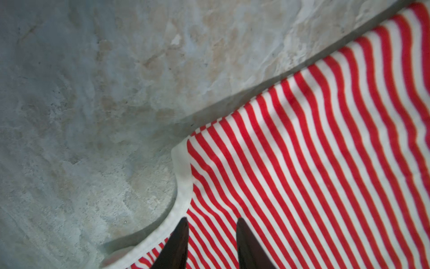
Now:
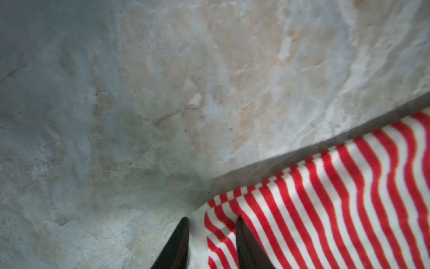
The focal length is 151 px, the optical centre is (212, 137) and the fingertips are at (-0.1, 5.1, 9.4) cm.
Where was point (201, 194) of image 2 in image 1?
[185, 127]
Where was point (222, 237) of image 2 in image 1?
[203, 164]
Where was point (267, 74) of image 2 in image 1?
[233, 11]
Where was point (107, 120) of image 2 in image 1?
[106, 64]
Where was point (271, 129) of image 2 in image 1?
[240, 61]
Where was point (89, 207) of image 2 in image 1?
[95, 145]
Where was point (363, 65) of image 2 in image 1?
out of view
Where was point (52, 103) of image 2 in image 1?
[64, 53]
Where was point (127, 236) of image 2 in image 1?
[127, 170]
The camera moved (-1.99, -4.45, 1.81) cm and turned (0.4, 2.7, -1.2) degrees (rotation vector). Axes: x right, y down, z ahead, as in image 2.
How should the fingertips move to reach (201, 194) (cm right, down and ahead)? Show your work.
Same point in image 1: (185, 127)
Lens distortion: small
With the camera's turn undone = (185, 127) rotated by (-0.4, -2.7, 1.2) degrees = (178, 127)
Parallax in y = 127 - 194 = -67 px
Pixels from centre = 127 - 137 = -10 px
Depth = (focal length * move down - pixels from centre * move ahead) / parallax = (151 * (-4.45) - (-10) * 1.81) / (-67) = (-671.95 - (-18.1)) / (-67) = -653.85 / (-67) = 9.8 cm
Right of the camera ≈ -0.7 cm
Down from the camera ≈ 3.5 cm
From the fingertips = (right, down, depth) - fingertips = (-0.7, 3.5, 9.8) - (-0.1, 5.1, 9.4) = (-0.6, -1.6, 0.4) cm
If I closed now, would that point be between the fingertips? maybe
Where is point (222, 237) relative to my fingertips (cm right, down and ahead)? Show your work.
Same point in image 1: (203, 164)
Lens distortion: small
With the camera's turn undone = (203, 164) rotated by (-0.4, -2.7, 1.2) degrees = (195, 165)
Parallax in y = 165 - 237 = -72 px
Pixels from centre = 165 - 137 = 28 px
Depth = (focal length * move down - pixels from centre * move ahead) / parallax = (151 * (-4.45) - 28 * 1.81) / (-72) = (-671.95 - 50.68) / (-72) = -722.63 / (-72) = 10.0 cm
Right of the camera ≈ 0.7 cm
Down from the camera ≈ 6.2 cm
From the fingertips = (right, down, depth) - fingertips = (0.7, 6.2, 10.0) - (-0.1, 5.1, 9.4) = (0.8, 1.1, 0.6) cm
If I closed now, would that point be between the fingertips? maybe
